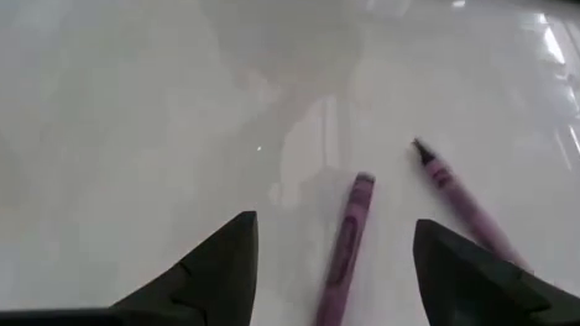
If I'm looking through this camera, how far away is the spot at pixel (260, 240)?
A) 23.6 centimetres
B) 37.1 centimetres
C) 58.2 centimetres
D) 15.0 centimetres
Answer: D)
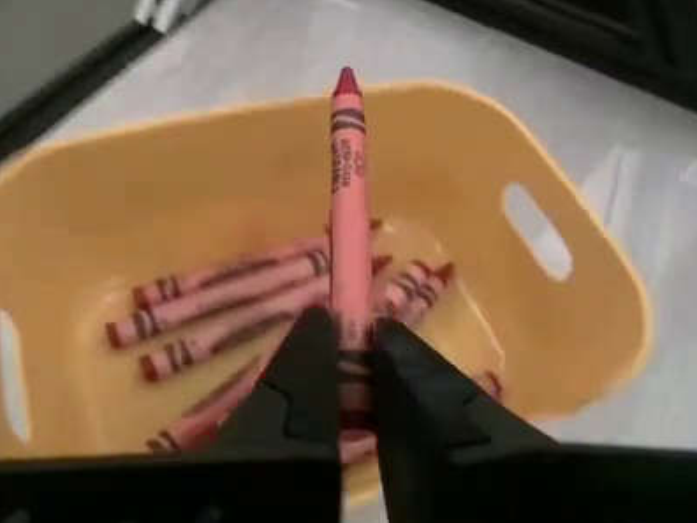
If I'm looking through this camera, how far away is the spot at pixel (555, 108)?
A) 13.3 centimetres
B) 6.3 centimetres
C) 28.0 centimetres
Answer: C)
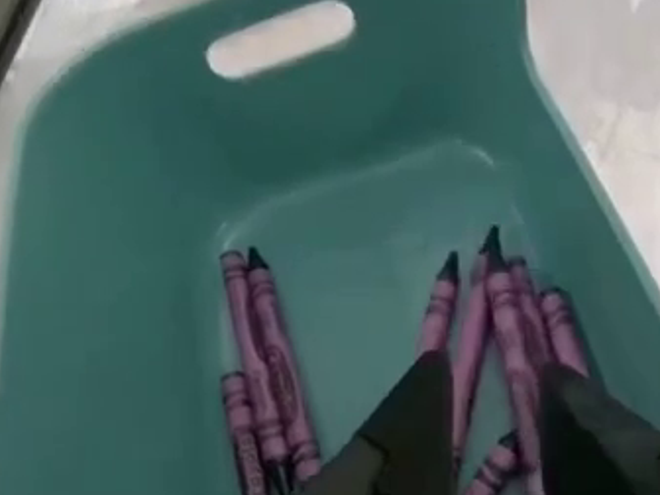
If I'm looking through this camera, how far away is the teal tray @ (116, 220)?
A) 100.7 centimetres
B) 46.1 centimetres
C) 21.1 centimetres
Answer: C)
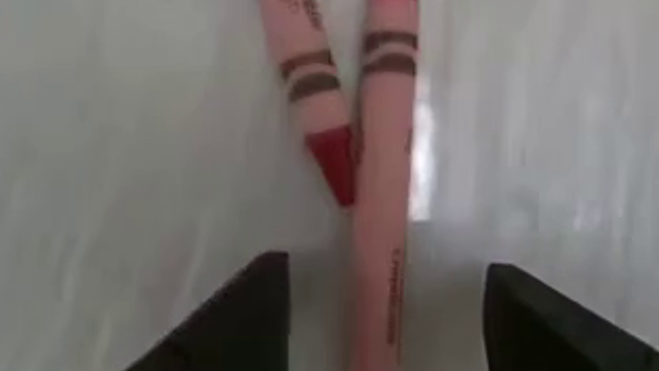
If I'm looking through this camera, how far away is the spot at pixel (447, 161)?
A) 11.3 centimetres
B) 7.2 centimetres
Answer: A)
